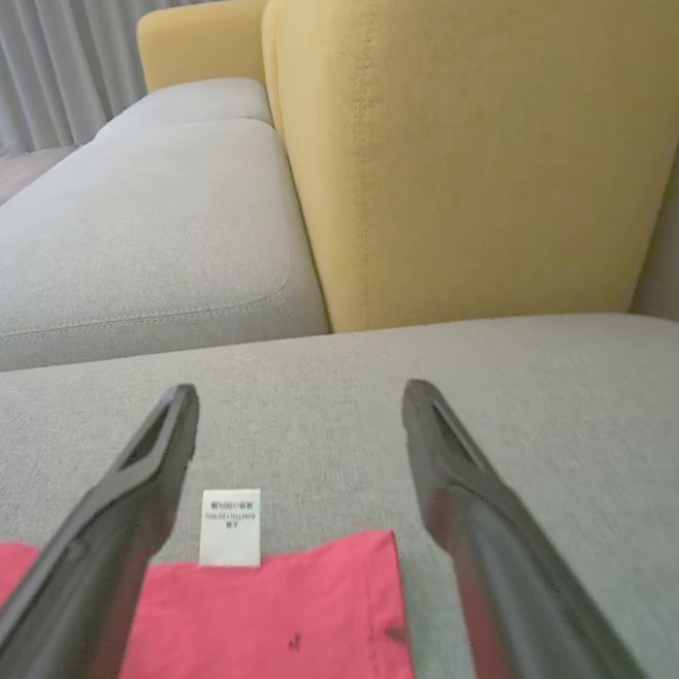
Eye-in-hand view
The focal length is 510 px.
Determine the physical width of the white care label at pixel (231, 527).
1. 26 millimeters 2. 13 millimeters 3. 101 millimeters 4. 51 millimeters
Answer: 1. 26 millimeters
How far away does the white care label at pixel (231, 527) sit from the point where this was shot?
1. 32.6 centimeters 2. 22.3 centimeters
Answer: 2. 22.3 centimeters
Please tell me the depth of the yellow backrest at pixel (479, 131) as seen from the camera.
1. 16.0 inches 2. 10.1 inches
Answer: 1. 16.0 inches
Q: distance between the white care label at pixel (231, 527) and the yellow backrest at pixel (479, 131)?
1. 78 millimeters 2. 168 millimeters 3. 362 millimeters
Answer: 3. 362 millimeters
